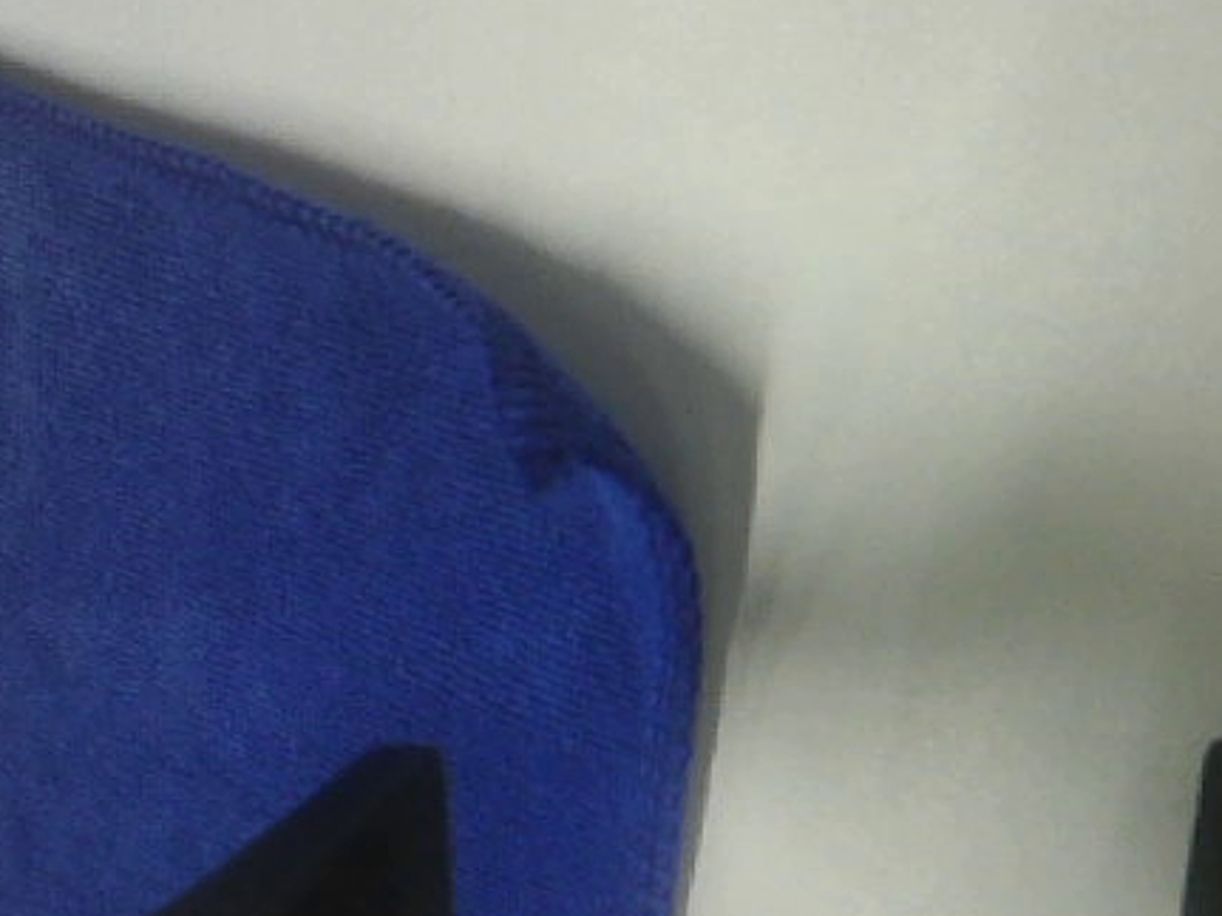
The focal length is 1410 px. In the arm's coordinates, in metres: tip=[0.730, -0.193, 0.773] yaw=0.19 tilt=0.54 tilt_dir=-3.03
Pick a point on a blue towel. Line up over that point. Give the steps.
Blue towel: pixel (267, 511)
Spot straight below the gripper: (964, 706)
Offset right in the picture ≈ -0.091 m
Offset up in the picture ≈ 0.007 m
Picture right, in the arm's axes = (cos(yaw), sin(yaw)) = (cos(0.19), sin(0.19)) = (0.982, 0.189)
Picture up, in the arm's axes = (-sin(yaw), cos(yaw)) = (-0.189, 0.982)
Move = offset right * picture right + offset up * picture up = -0.091 * (0.982, 0.189) + 0.007 * (-0.189, 0.982) = (-0.091, -0.010) m
Target = tip + move = (0.730, -0.193) + (-0.091, -0.010) = (0.639, -0.203) m
Distance to move = sqrt((-0.091)^2 + (-0.010)^2) = 0.092 m
Lined up before moving (within 0.02 m)? 0.092 >= 0.02, so no
